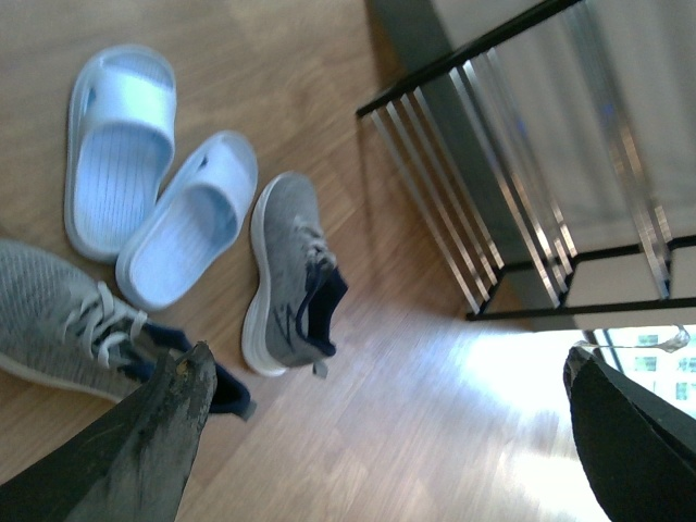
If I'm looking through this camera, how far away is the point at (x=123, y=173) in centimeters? 44.2
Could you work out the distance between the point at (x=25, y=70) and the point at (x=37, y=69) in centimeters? 1.0
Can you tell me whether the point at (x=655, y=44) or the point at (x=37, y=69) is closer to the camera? point at (x=37, y=69)
